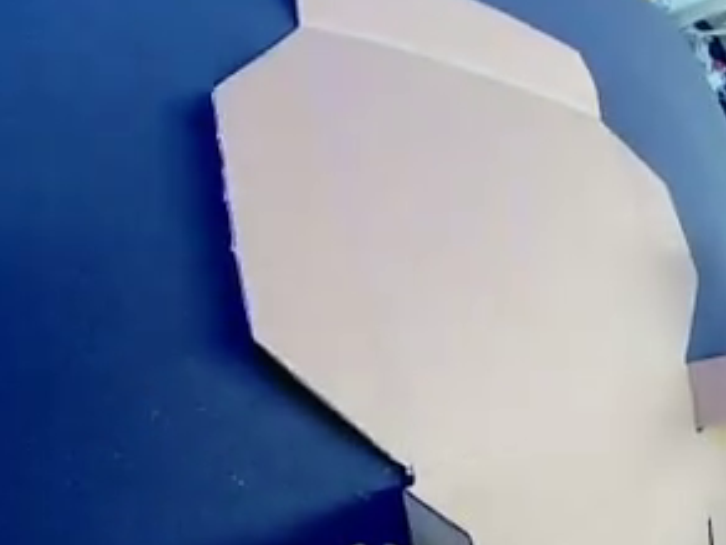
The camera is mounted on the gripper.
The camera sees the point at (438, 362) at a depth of 13.8 cm.
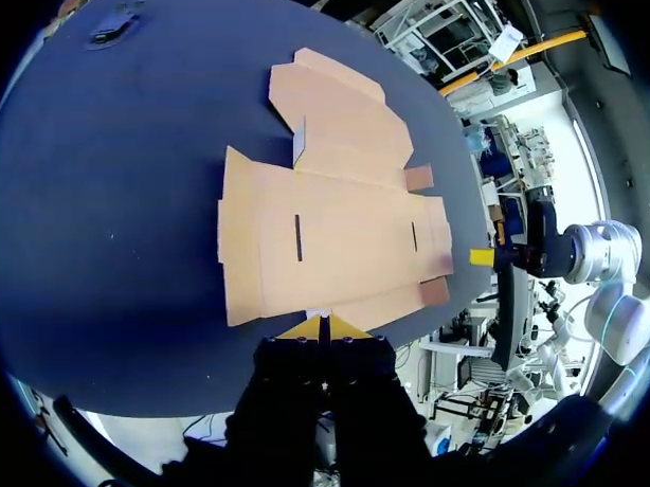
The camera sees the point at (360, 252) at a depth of 25.0 cm.
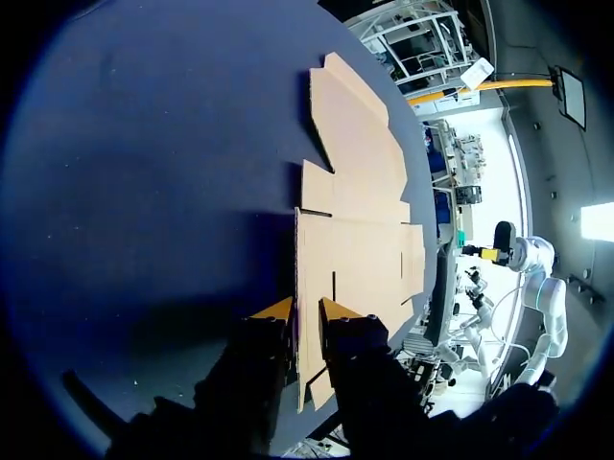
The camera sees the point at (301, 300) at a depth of 13.0 cm.
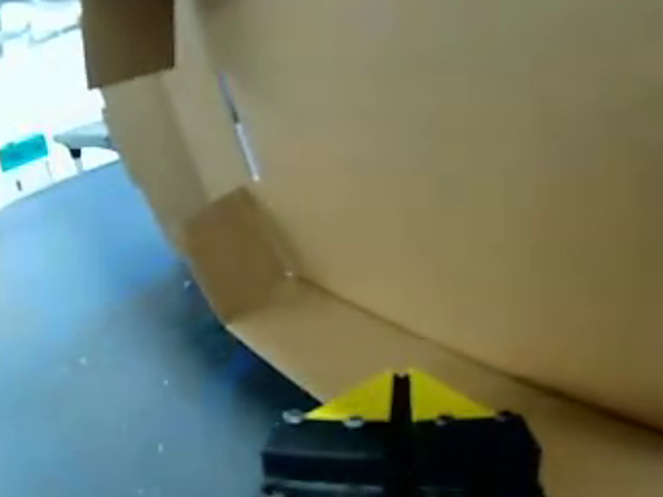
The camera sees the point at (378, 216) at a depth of 12.1 cm.
